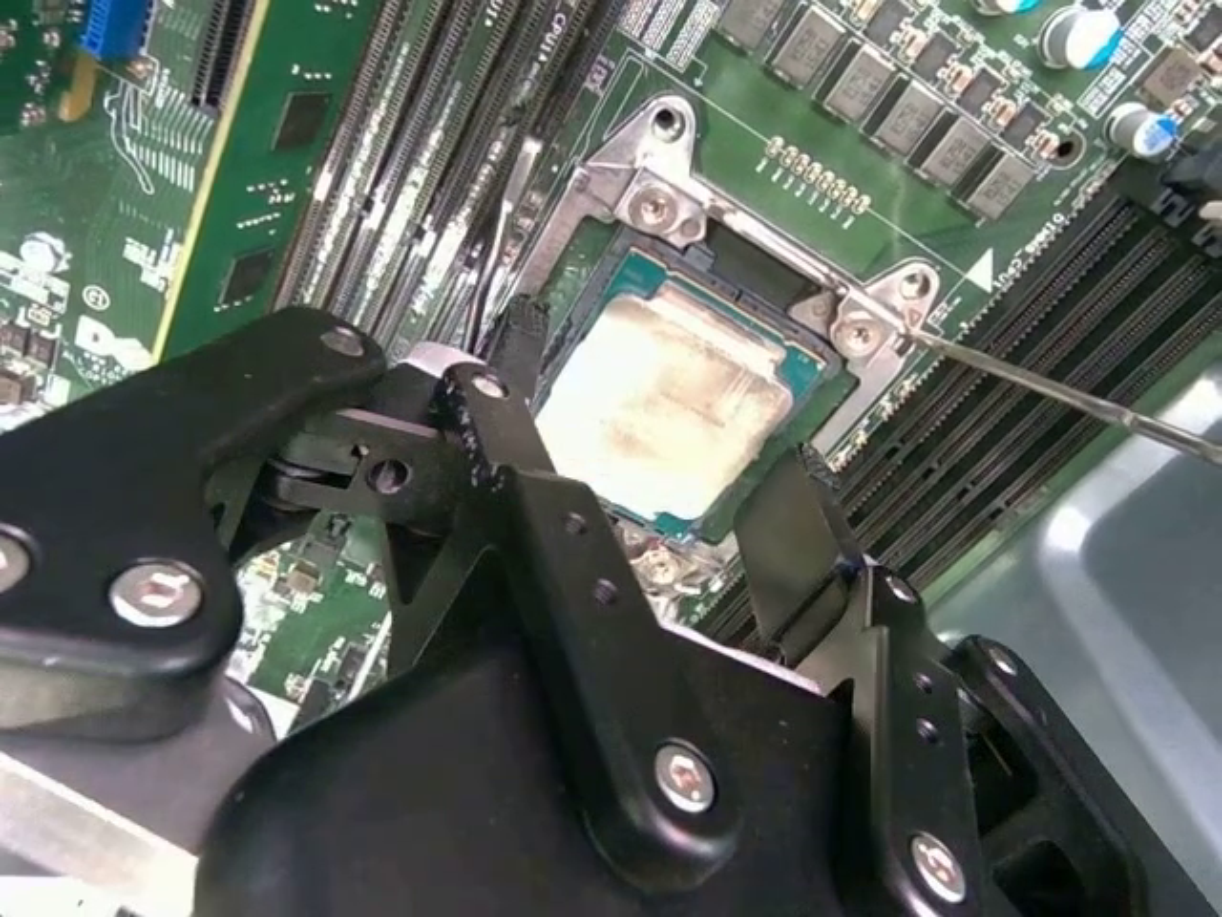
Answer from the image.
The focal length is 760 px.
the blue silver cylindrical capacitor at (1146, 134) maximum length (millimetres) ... 11
